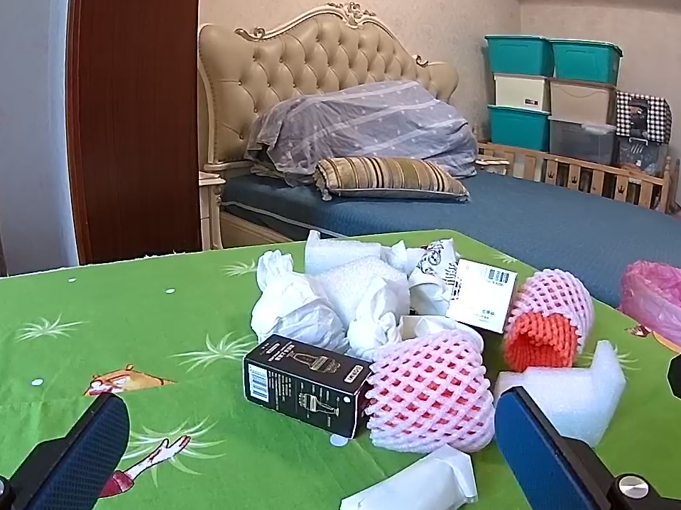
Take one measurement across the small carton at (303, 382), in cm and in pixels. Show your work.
True size ≈ 5.2 cm
Edge pixels: (293, 418), (315, 347)
Size in the image = sqrt((315 - 293)^2 + (418 - 347)^2) = 74 px
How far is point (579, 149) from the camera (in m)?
2.886
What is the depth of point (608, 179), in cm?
277.2
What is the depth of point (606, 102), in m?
2.605
